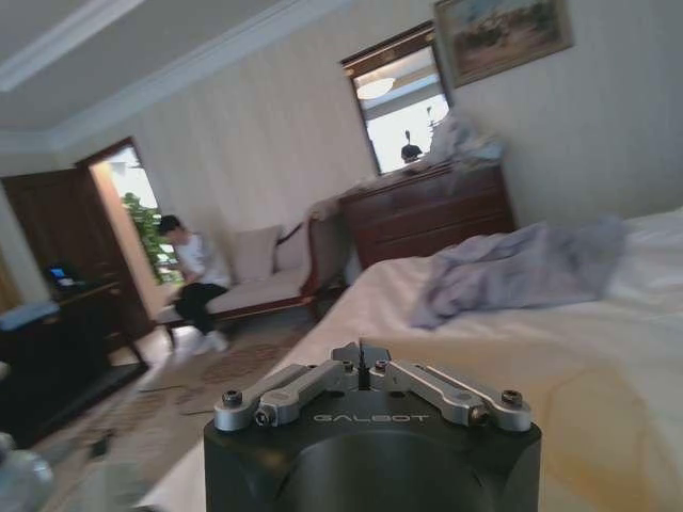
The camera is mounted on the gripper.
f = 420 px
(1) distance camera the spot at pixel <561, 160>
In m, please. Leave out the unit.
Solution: 2.96
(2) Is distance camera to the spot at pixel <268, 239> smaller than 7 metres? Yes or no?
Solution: Yes
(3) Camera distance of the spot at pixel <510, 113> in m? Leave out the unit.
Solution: 3.00
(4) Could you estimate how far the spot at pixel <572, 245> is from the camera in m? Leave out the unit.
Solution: 1.00
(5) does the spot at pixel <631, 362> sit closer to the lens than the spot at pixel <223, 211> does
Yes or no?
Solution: Yes
